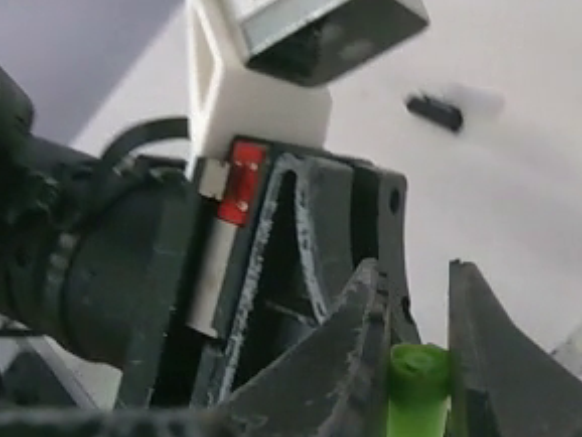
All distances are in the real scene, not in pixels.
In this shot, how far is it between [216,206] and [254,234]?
0.013 m

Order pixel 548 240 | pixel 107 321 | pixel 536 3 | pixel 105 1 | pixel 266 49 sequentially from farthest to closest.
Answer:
pixel 105 1, pixel 536 3, pixel 548 240, pixel 107 321, pixel 266 49

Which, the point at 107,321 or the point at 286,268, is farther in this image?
the point at 107,321

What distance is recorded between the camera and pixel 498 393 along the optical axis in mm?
84

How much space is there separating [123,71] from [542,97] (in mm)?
474

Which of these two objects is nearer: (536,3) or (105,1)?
(536,3)

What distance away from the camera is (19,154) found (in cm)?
23.7

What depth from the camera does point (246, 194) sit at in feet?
0.642

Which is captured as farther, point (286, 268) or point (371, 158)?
point (371, 158)

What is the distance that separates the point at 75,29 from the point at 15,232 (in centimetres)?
54.8

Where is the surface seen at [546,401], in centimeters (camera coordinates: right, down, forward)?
(2.7, 1.9, 8.0)

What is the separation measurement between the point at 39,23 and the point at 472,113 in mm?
438

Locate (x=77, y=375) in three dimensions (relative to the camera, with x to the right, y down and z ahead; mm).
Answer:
(-138, 103, 555)

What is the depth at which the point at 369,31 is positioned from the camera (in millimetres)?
204

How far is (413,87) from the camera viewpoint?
49.3cm

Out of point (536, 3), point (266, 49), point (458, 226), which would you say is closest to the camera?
point (266, 49)

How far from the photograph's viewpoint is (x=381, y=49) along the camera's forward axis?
0.716ft

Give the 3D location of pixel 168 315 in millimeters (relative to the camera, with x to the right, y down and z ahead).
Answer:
(-29, 23, 200)

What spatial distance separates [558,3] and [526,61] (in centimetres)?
4.4

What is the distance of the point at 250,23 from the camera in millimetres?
195

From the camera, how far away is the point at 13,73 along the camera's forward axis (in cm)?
73.5

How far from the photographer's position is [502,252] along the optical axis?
40.2cm

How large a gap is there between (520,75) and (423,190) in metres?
0.089
